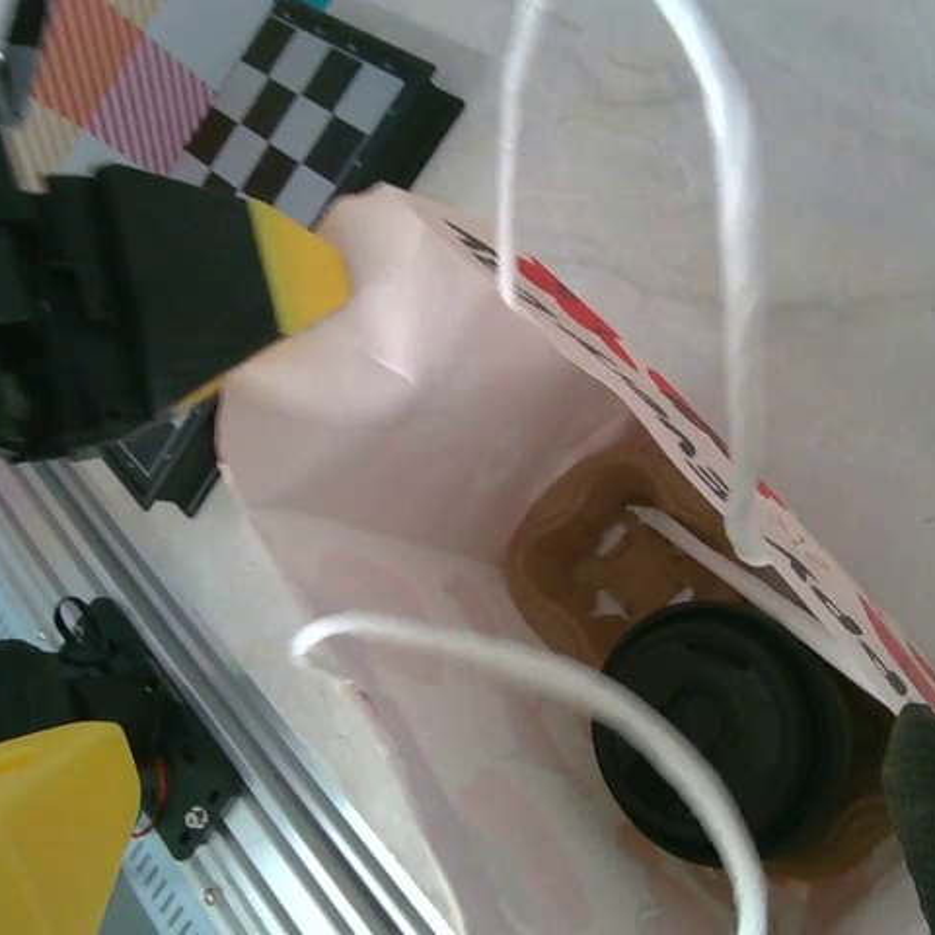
If I poke the coffee at pixel (715, 721) on its left side, will it slide toward the centre of the photo?

no

If the camera were rotated 180 degrees about its viewing axis, would the coffee at pixel (715, 721) appear to the right of the gripper?

no

